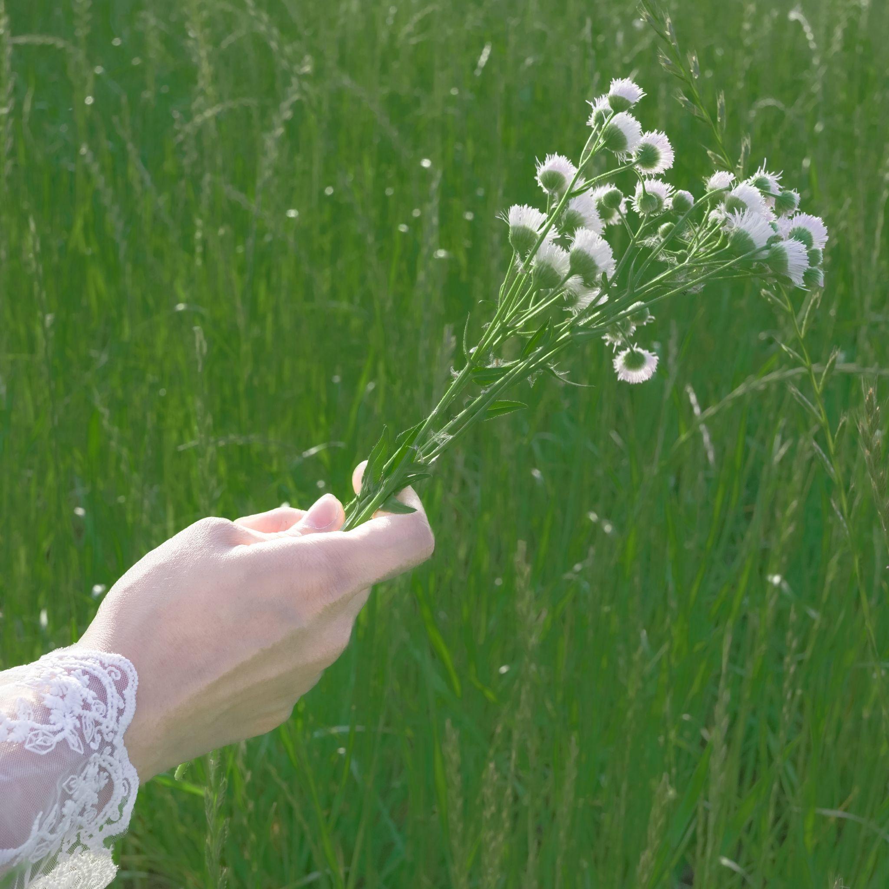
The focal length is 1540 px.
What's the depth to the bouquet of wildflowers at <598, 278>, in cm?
55 cm
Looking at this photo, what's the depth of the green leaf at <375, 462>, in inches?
22 in
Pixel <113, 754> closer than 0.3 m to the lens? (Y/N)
N
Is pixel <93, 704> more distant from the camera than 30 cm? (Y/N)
Y
